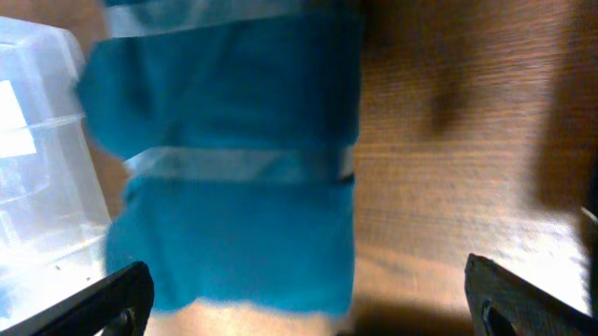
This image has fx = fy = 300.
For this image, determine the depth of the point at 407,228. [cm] 15.0 cm
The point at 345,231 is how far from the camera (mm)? 130 mm
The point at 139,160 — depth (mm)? 133 mm
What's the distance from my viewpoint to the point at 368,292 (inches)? 6.8 in
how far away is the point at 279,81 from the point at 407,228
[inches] 3.8 in
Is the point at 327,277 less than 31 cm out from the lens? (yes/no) yes
